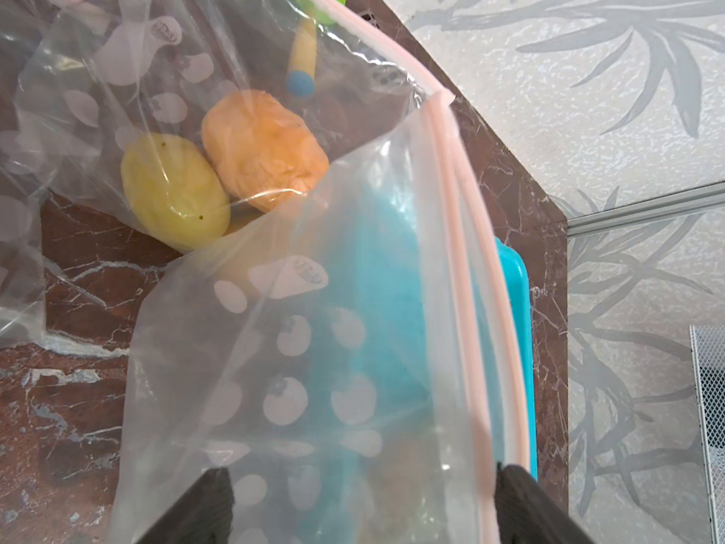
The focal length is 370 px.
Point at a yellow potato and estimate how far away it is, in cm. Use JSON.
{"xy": [171, 186], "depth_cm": 20.3}
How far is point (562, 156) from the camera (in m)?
0.716
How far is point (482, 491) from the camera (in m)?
0.088
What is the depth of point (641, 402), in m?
0.697
